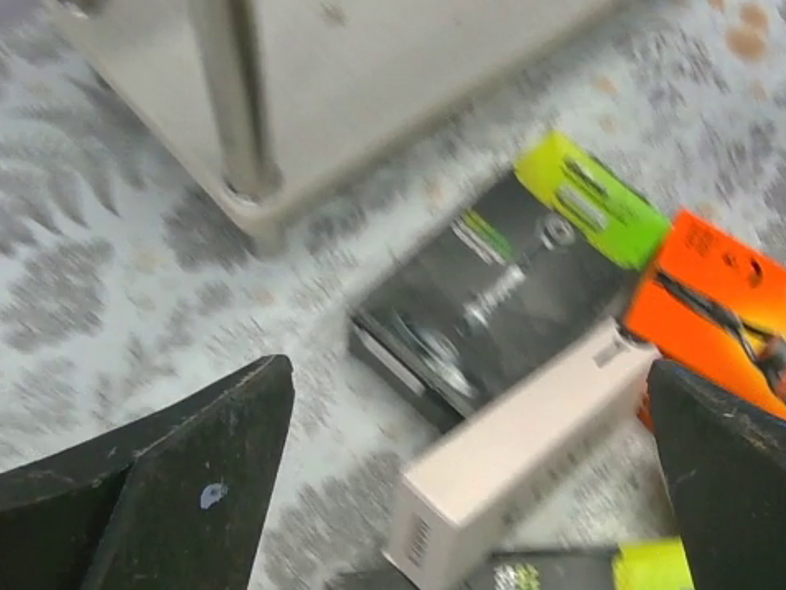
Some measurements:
Input: Sideways move to line up with the white box at <463, 493>, please. Answer in m.
Output: 0.003 metres left.
Input: How far is the fingertip position from the orange box at <724, 312>?
(A) 0.169 metres
(B) 0.277 metres
Output: (B) 0.277 metres
Input: how far ahead along the gripper direction is the white box at <463, 493>
(A) 0.021 metres
(B) 0.005 metres
(C) 0.010 metres
(D) 0.003 metres
Output: (A) 0.021 metres
